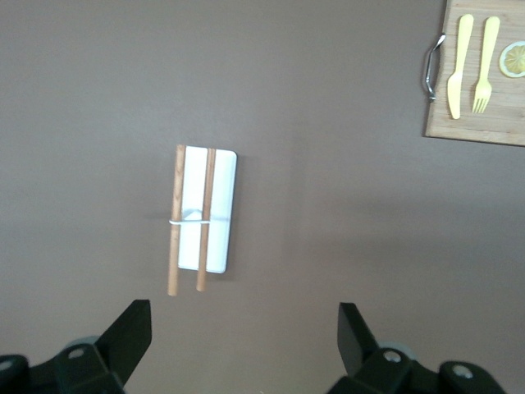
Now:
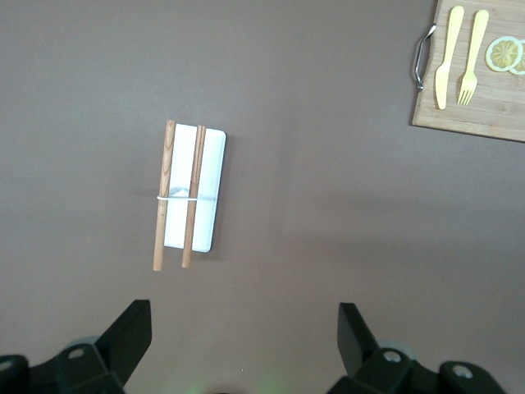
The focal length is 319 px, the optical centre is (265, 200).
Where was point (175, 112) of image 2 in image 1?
[186, 134]
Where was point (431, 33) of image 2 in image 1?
[440, 43]
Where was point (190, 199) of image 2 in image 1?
[203, 221]
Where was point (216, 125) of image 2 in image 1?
[226, 146]
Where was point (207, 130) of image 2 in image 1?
[218, 152]
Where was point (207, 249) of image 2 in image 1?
[223, 270]
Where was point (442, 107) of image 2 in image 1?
[456, 116]
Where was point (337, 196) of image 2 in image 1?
[352, 212]
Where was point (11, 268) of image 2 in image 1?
[29, 295]
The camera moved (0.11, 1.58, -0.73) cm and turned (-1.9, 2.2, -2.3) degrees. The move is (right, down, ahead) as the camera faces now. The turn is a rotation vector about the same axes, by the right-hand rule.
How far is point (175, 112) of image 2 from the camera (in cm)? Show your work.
In image 1: (186, 134)
Lens distortion: small
Without the rotation = (186, 134) rotated by (1.9, -2.2, 2.3) degrees = (175, 119)
Parallax in y = 119 − 112 = 7 px, too small to triangulate
Depth ≈ 59.5 cm
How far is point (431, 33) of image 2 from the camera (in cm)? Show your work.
In image 1: (440, 43)
Lens distortion: small
Without the rotation = (440, 43) rotated by (1.9, -2.2, 2.3) degrees = (433, 40)
Parallax in y = 40 − 33 = 7 px, too small to triangulate
Depth ≈ 56.2 cm
